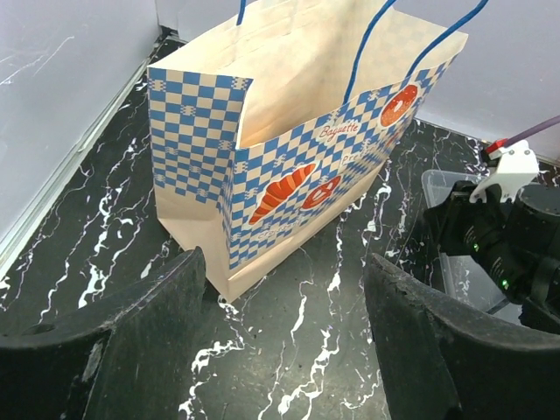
How distant is the spot at <500, 40> from the spot at <443, 401> in inches?
approximately 25.9 inches

How distant is the spot at <486, 22> from the spot at <96, 213> in inches?
approximately 24.4 inches

How distant is the spot at <286, 164> from the spot at <483, 213> in inches?
approximately 10.9 inches

Could you estimate how far the spot at <157, 400> is from the camera in inches?
approximately 3.9 inches

What's nearer the camera in this picture, the spot at <96, 213> or the spot at <286, 164>?
the spot at <286, 164>

Of the spot at <500, 40> and the spot at <443, 401>, is the latter farther from the camera? (yes/no)
no

Checking: how far is the spot at <483, 213> from my camera right now in inches?
approximately 17.1 inches

